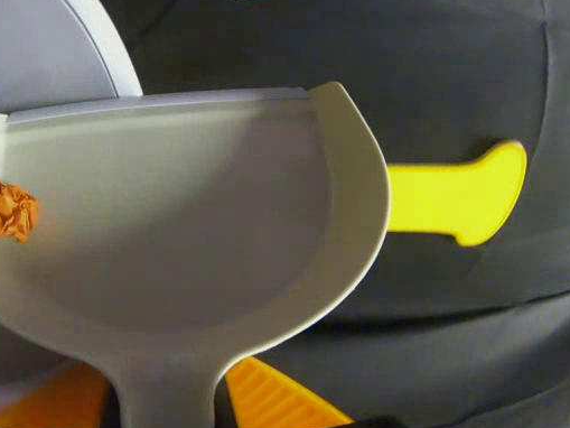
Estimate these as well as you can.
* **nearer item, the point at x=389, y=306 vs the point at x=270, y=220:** The point at x=270, y=220.
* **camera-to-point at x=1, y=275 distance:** 0.12 metres.
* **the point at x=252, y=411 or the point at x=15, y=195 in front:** The point at x=252, y=411.
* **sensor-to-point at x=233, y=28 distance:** 0.31 metres.
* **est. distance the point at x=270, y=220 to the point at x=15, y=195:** 0.13 metres.
